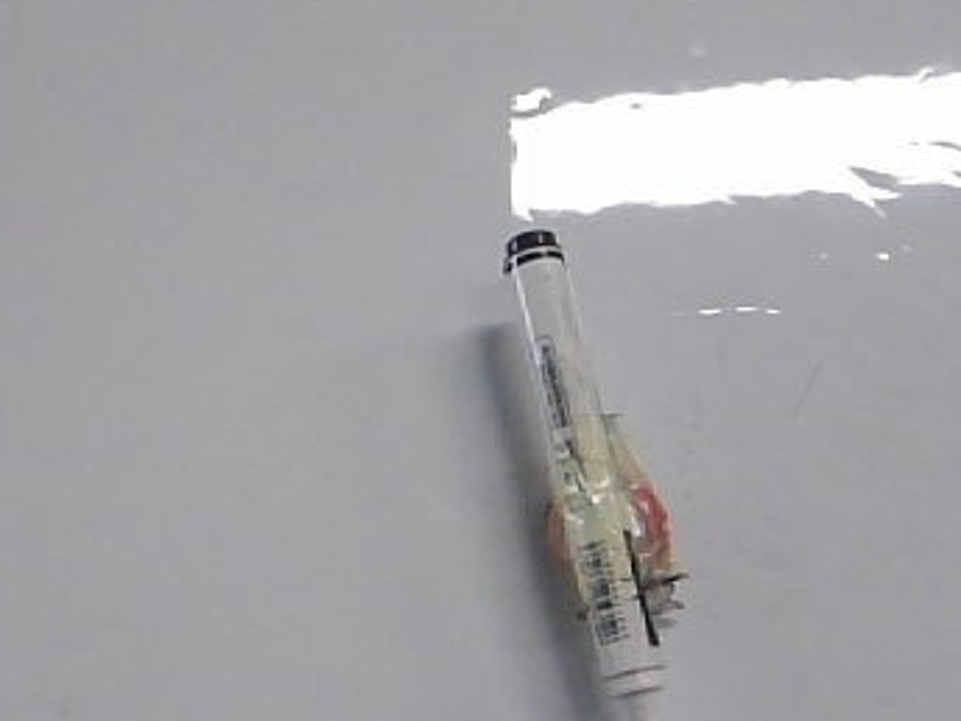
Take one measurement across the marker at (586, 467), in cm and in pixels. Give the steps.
True size ≈ 11.3 cm
Opposite edges: (507, 248), (664, 684)
Size in the image = √((664 − 507)² + (684 − 248)²) = 463 px
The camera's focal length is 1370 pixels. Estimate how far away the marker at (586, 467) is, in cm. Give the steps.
Depth = focal length × true size ÷ size in the image = 1370 × 11.3 ÷ 463 = 33.4 cm
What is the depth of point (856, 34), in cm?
38.5
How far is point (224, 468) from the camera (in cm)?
34.5
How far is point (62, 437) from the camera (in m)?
0.347
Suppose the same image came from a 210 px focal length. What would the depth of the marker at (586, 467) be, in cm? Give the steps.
Depth = focal length × true size ÷ size in the image = 210 × 11.3 ÷ 463 = 5.1 cm
